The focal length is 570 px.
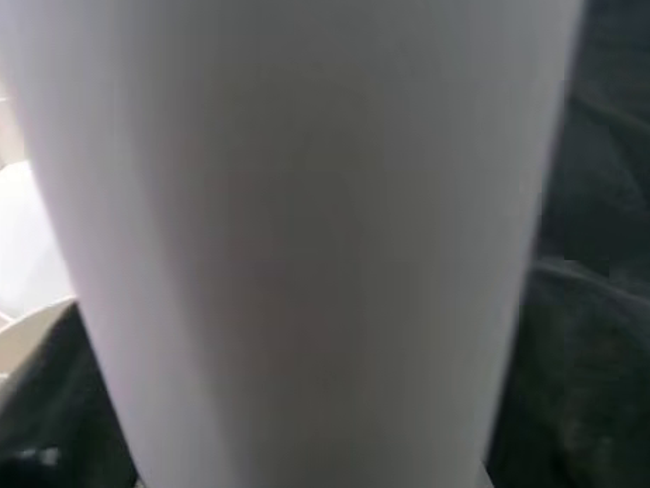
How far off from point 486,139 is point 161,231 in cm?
3.1

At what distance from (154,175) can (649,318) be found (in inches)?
2.20

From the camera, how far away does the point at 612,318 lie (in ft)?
0.210

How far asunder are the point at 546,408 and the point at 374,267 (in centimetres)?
2.9

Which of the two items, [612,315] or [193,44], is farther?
[612,315]

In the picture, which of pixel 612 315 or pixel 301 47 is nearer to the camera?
pixel 301 47

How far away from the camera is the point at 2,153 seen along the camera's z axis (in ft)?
0.972

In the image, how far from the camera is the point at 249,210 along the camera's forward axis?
0.164 feet

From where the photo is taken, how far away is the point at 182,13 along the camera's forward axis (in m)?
0.043

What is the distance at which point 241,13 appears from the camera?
42 mm

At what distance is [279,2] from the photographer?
0.042m

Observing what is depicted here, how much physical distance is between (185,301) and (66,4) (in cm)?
2.9

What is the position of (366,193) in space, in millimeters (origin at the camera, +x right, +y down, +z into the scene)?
(4, -4, 49)

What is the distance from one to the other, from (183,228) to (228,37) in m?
0.018

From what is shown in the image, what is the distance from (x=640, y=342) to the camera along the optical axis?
6.2 cm

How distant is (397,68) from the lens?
0.044 meters

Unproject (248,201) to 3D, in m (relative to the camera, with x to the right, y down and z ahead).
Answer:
(-0.007, -0.004, 0.049)

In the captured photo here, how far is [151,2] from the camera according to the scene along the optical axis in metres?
0.043

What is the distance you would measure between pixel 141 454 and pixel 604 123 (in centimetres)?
28.0

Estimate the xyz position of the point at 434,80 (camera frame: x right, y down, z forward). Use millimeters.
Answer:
(9, -13, 46)
